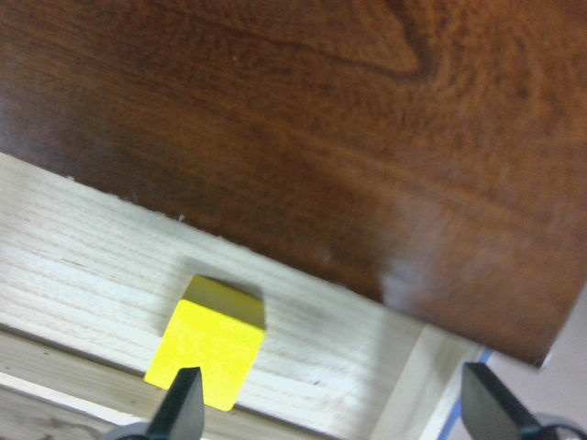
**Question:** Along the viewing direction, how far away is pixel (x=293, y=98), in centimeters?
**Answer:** 17.9 cm

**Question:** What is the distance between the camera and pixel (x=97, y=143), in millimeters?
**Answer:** 170 mm

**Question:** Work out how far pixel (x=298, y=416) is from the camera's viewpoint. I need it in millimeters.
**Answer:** 290 mm

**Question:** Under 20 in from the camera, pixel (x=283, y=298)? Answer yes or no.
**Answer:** yes

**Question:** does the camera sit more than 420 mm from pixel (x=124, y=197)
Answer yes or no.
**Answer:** no

